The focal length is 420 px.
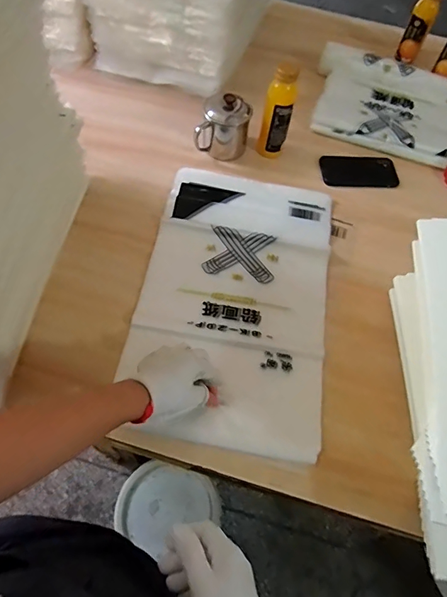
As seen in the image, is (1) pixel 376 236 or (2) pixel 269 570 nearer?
(1) pixel 376 236

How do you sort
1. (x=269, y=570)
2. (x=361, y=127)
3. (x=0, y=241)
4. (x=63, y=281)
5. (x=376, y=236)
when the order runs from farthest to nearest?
(x=269, y=570), (x=361, y=127), (x=376, y=236), (x=63, y=281), (x=0, y=241)

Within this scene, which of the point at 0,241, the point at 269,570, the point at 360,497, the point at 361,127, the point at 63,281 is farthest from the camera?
the point at 269,570

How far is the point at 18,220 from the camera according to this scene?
0.514m

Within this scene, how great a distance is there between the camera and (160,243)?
0.687m

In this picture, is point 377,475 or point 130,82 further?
point 130,82

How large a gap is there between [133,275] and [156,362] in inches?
6.63

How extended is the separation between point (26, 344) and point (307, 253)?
1.470ft

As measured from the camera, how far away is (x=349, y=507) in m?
0.534

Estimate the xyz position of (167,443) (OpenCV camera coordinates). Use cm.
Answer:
(-7.1, 18.4, 55.3)

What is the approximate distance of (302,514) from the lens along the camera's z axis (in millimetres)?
1218

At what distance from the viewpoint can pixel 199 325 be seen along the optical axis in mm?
625

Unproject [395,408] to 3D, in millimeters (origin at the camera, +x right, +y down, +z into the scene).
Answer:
(235, 150, 587)

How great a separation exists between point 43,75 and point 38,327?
0.339 meters

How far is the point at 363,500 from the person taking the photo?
0.539 metres

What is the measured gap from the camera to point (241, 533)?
3.883ft

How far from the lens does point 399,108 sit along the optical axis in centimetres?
85.5

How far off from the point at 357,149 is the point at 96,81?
1.884ft

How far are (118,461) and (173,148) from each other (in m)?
0.892

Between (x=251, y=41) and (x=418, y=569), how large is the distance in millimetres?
1434

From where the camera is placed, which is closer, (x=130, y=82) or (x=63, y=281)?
(x=63, y=281)

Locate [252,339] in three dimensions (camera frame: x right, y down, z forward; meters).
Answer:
(0.043, 0.059, 0.624)

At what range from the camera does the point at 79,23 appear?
808 millimetres
